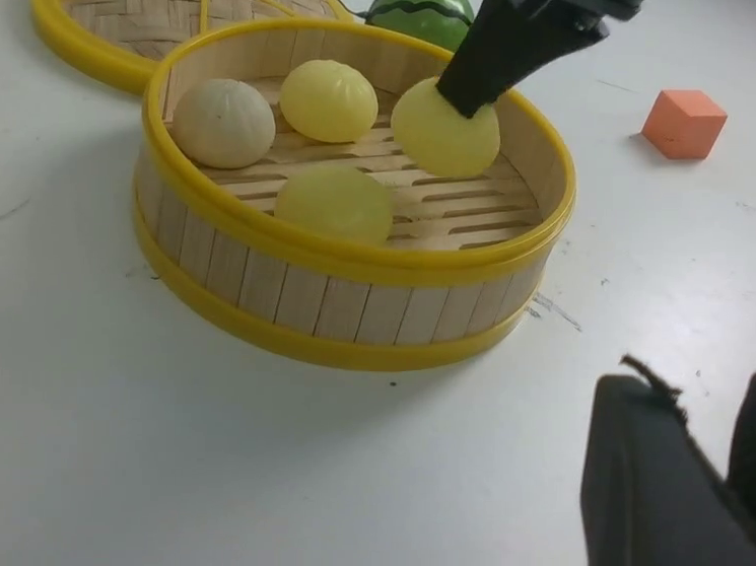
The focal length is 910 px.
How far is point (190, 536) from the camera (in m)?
0.326
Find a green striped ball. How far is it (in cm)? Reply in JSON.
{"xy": [419, 4], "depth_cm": 57.4}
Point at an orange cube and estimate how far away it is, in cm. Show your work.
Position in the image: (685, 124)
Opposite edges: (667, 158), (700, 91)
Size in the image = √((700 − 667)² + (158 − 91)²) = 75 px
Physical size ≈ 5.1 cm
Distance = focal length × physical size ÷ size in the image = 910 × 5.1 ÷ 75 = 61.9 cm
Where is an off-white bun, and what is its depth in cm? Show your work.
Position in the image: (221, 124)
Opposite edges: (222, 78), (222, 167)
Size in the image = 167 − 78 = 89 px
Physical size ≈ 4.5 cm
Distance = focal length × physical size ÷ size in the image = 910 × 4.5 ÷ 89 = 46.0 cm
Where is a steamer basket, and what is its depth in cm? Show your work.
Position in the image: (338, 312)
Opposite edges: (143, 141), (551, 252)
Size in the image = √((551 − 143)² + (252 − 141)²) = 423 px
Physical size ≈ 19.0 cm
Distance = focal length × physical size ÷ size in the image = 910 × 19.0 ÷ 423 = 40.9 cm
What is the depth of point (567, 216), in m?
0.430
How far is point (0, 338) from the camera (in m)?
0.379
